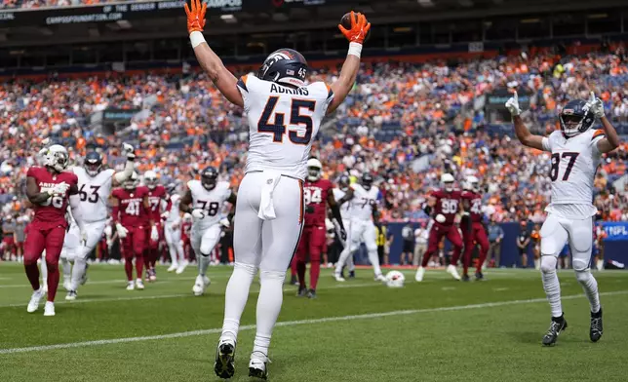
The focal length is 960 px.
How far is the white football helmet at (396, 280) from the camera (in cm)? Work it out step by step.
Edges: (384, 278), (405, 278)
True size ~ 34.5 cm
Apparent size = 405 - 384 = 21 px
Distance = focal length * true size / apparent size = 960 * 34.5 / 21 = 1577.1 cm
